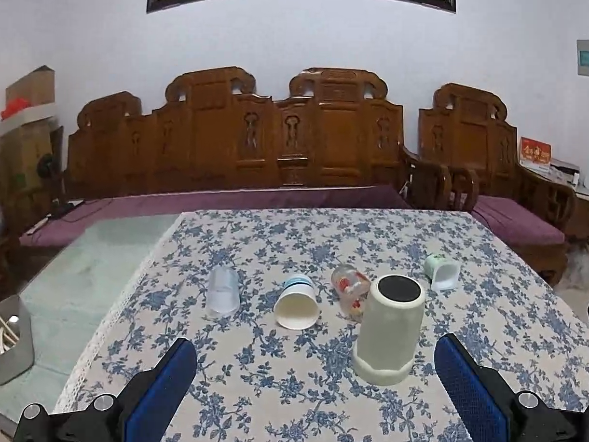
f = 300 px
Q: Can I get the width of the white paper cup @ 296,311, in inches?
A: 2.6 inches
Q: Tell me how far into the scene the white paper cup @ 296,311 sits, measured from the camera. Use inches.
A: 18.3 inches
